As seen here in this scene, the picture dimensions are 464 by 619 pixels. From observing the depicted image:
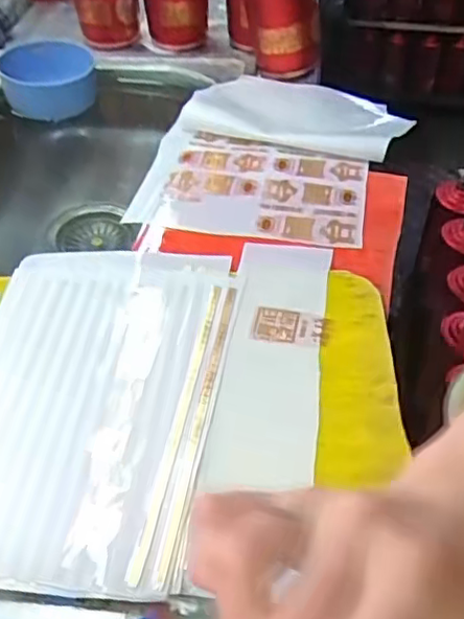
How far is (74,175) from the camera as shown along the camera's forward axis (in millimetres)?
782

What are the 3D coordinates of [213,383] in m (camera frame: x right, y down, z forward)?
(-0.012, 0.051, 0.433)

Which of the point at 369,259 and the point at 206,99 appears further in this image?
the point at 206,99

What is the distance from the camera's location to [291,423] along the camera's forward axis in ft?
1.312

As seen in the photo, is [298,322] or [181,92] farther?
[181,92]

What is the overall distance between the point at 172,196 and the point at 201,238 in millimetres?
76

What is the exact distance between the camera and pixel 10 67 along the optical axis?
0.761m

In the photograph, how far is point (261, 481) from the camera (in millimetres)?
372

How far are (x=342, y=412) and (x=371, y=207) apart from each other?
24.7 centimetres

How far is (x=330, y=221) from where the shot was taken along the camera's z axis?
566 mm

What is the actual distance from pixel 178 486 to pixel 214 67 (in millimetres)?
622

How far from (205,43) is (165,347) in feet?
1.821

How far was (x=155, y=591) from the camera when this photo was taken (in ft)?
1.076

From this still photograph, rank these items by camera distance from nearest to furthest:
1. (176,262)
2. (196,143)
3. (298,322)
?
(298,322)
(176,262)
(196,143)

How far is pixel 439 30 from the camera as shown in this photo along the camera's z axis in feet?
6.709

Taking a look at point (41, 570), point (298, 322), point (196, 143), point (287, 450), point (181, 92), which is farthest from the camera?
point (181, 92)

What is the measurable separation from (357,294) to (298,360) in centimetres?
8.3

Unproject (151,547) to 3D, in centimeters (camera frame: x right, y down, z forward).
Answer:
(-4.5, 13.4, 35.2)

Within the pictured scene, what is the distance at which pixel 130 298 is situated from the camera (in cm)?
50.3

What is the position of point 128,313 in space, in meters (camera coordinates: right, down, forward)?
(-0.078, 0.003, 0.488)

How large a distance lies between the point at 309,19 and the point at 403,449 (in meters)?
0.581

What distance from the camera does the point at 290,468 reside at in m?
0.376

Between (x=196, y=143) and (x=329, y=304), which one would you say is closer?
(x=329, y=304)
